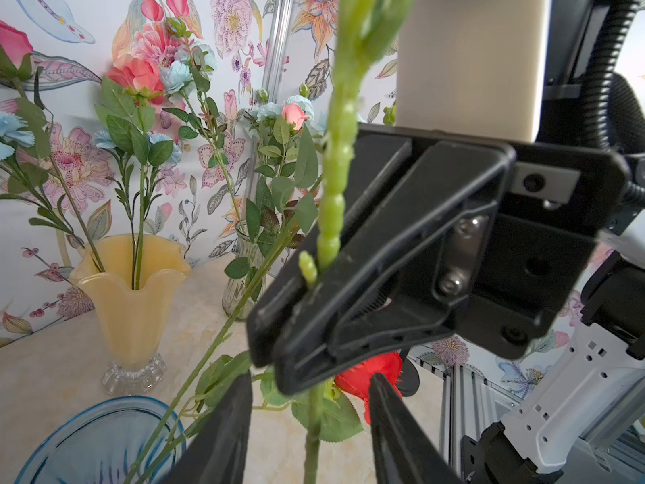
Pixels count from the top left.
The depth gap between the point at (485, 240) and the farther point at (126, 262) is 0.334 m.
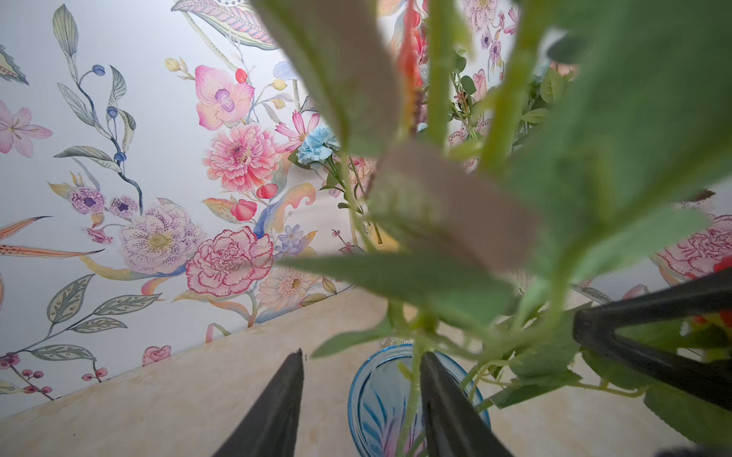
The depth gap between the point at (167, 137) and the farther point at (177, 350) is 0.104 m.
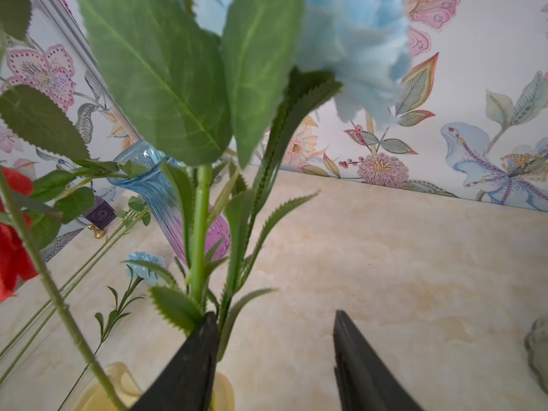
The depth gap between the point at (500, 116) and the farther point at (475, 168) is 0.059 m.
